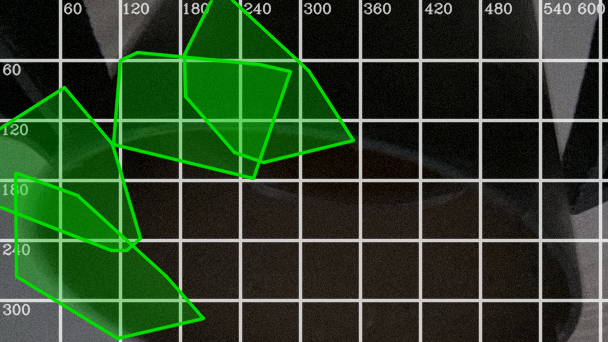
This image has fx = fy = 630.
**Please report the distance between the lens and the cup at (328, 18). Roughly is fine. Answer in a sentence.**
Its depth is about 70 mm.

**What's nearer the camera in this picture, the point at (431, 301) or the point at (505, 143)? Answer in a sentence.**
The point at (505, 143) is closer to the camera.

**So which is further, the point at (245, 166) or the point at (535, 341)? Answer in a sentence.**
I'd go with the point at (245, 166).

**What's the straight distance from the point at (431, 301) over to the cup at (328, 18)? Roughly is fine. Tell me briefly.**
~62 mm

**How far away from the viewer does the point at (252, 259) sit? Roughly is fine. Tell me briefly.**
125 mm from the camera.

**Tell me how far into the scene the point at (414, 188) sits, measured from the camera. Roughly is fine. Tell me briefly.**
Somewhere near 125 mm.

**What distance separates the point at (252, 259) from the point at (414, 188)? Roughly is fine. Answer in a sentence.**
It comes to 34 mm.

